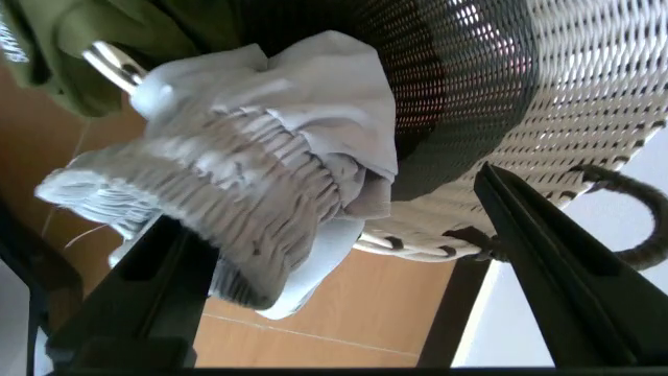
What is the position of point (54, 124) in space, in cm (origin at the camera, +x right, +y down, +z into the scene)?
(-40.3, -9.6, 48.7)

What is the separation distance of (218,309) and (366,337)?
342 mm

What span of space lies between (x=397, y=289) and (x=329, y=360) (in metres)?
0.216

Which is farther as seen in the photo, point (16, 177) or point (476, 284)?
point (476, 284)

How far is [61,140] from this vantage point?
0.493 m

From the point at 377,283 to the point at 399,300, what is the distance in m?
0.083

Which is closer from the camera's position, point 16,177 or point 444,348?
point 16,177

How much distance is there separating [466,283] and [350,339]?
1.022 feet

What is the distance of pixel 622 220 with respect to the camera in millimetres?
605

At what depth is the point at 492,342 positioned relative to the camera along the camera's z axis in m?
0.770

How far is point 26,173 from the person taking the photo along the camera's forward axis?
48.3 cm

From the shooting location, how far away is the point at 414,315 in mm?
822

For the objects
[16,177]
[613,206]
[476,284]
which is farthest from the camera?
[476,284]

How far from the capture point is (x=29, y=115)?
0.474 m

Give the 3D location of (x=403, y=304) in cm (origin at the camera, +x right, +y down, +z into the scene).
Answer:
(16.6, 26.6, 80.0)

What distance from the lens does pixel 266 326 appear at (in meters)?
0.679

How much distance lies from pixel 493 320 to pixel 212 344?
61.2 centimetres

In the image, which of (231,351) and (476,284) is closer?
(231,351)

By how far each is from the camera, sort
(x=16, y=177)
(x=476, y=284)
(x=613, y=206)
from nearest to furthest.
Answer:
(x=16, y=177), (x=613, y=206), (x=476, y=284)

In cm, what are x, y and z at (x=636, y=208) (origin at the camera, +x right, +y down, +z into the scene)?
(53.0, 3.0, 59.0)

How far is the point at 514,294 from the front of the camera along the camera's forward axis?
74.9 cm

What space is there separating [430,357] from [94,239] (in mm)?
783

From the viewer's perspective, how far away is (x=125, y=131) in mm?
522
